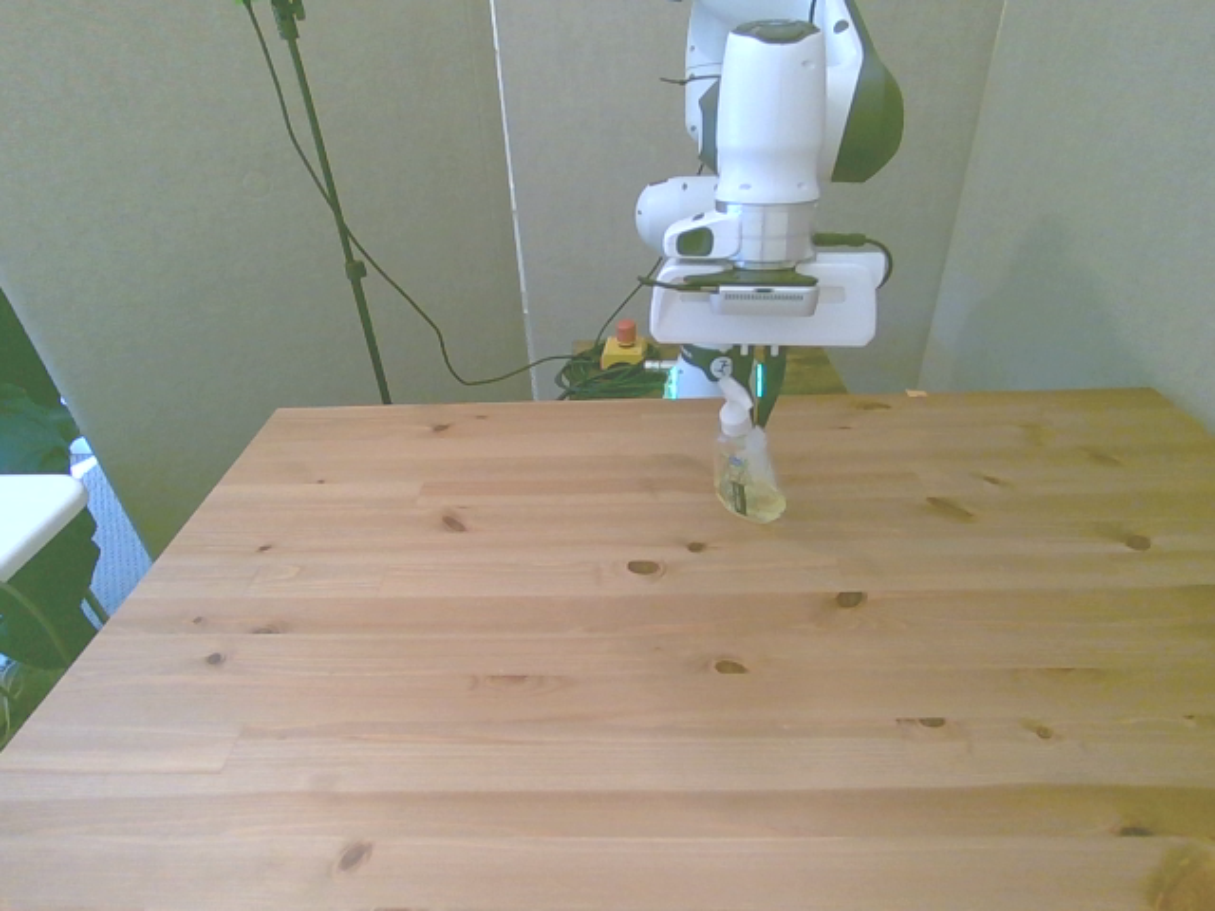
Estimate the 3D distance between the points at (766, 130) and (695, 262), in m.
0.12
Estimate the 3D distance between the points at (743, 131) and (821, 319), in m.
0.17
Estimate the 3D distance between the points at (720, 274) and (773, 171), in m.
0.09
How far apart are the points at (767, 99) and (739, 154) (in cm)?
4.4
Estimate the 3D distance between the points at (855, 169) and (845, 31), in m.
0.14
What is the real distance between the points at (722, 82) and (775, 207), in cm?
10.5
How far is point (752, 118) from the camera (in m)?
0.57
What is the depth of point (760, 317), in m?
0.66
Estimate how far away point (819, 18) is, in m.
0.72
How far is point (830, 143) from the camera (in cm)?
65.1
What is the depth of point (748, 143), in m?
0.58
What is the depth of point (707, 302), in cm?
66.4
